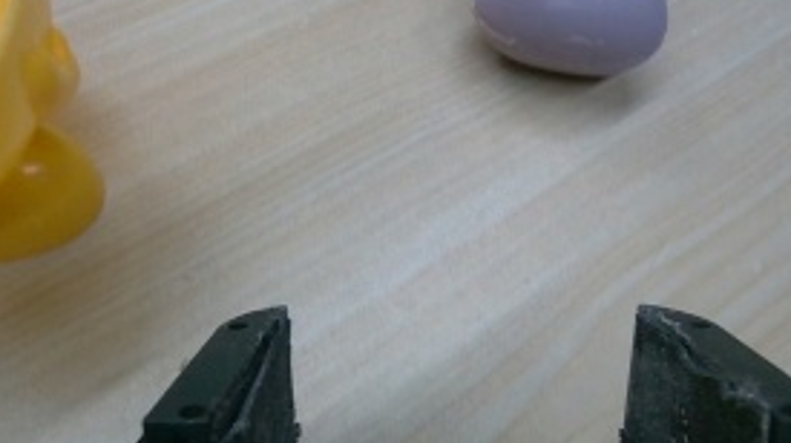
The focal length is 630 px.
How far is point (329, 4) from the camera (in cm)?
17.5
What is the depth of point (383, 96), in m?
0.164
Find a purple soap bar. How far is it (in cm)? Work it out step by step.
Position in the image: (570, 12)
Opposite edges: (478, 18), (665, 18)
Size in pixels = 665 - 478 = 187 px
Real size ≈ 4.7 cm
Distance from the camera = focal length · real size / size in pixels = 630 · 4.7 / 187 = 15.8 cm
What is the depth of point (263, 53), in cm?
16.5
